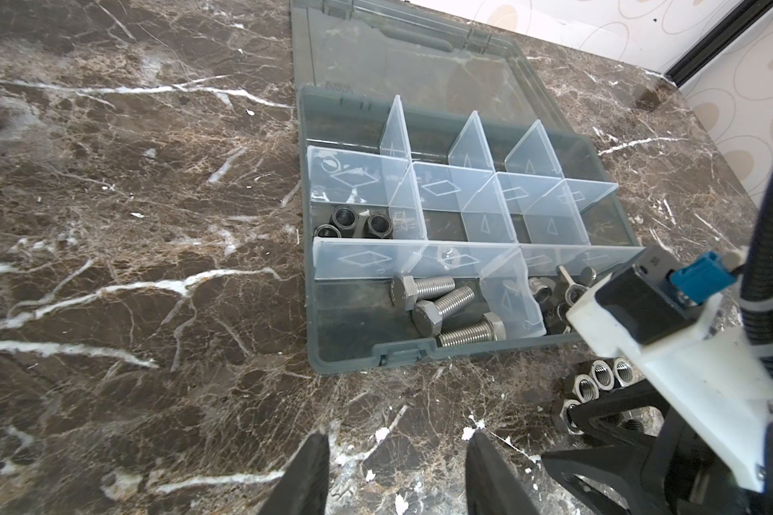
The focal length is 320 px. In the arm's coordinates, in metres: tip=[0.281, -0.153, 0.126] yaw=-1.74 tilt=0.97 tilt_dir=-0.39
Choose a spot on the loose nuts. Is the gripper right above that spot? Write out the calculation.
Loose nuts: pixel (601, 375)
Spot straight below the gripper: (334, 450)
Gap right in the picture ≈ 0.226 m
Gap up in the picture ≈ 0.052 m
Picture right, in the arm's axes = (cos(yaw), sin(yaw)) = (cos(-1.74), sin(-1.74)) = (-0.168, -0.986)
Picture up, in the arm's axes = (-sin(yaw), cos(yaw)) = (0.986, -0.168)
Move = gap right * picture right + gap up * picture up = 0.226 * (-0.168, -0.986) + 0.052 * (0.986, -0.168) = (0.013, -0.232) m
New position = tip + move = (0.281, -0.153) + (0.013, -0.232) = (0.294, -0.385) m
Distance to move = sqrt(0.013^2 + (-0.232)^2) = 0.232 m
Lined up (within 0.02 m)? 0.232 >= 0.02, so no
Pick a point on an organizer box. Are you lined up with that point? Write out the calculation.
Organizer box: pixel (312, 305)
Spot straight below the gripper: (334, 450)
Gap right in the picture ≈ -0.025 m
Gap up in the picture ≈ 0.068 m
Picture right, in the arm's axes = (cos(yaw), sin(yaw)) = (cos(-1.74), sin(-1.74)) = (-0.168, -0.986)
Picture up, in the arm's axes = (-sin(yaw), cos(yaw)) = (0.986, -0.168)
Move = gap right * picture right + gap up * picture up = -0.025 * (-0.168, -0.986) + 0.068 * (0.986, -0.168) = (0.071, 0.013) m
New position = tip + move = (0.281, -0.153) + (0.071, 0.013) = (0.352, -0.140) m
Distance to move = sqrt(0.071^2 + 0.013^2) = 0.072 m
Lined up (within 0.02 m)? 0.072 >= 0.02, so no
